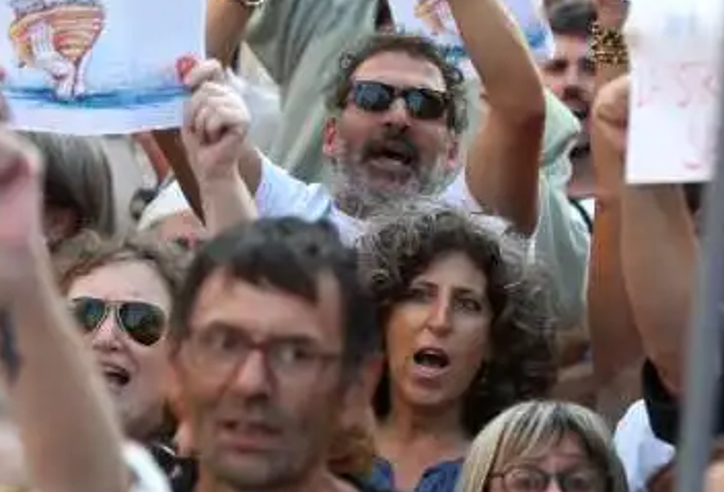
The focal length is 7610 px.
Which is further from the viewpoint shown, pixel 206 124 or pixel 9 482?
pixel 206 124

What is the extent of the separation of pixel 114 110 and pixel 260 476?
3.10 meters

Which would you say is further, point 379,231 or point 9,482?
point 379,231

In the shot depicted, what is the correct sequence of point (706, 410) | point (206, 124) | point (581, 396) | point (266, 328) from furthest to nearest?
1. point (581, 396)
2. point (206, 124)
3. point (266, 328)
4. point (706, 410)

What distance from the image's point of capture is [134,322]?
40.4 feet

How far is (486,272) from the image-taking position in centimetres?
1319

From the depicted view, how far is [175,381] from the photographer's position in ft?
34.0

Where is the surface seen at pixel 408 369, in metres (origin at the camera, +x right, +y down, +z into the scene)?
(0.08, 0.21, 13.11)

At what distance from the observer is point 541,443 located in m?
12.0

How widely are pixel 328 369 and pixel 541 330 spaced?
316 centimetres

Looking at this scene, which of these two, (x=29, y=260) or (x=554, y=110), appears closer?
(x=29, y=260)

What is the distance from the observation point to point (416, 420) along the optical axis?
1323 cm

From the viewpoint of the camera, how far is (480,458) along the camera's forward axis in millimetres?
12113

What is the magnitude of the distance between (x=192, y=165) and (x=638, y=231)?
1011mm

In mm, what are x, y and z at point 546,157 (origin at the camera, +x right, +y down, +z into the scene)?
(381, -183, 15748)

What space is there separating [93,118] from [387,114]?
1548mm

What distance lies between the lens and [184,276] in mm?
10989

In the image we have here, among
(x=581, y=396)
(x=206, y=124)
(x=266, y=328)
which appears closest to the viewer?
(x=266, y=328)

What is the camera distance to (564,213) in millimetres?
15224

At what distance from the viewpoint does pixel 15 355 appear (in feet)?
29.1

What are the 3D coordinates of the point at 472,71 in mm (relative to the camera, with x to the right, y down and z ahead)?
(231, -366, 15948)

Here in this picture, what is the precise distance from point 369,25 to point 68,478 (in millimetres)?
7353

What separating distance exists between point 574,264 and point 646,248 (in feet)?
10.5
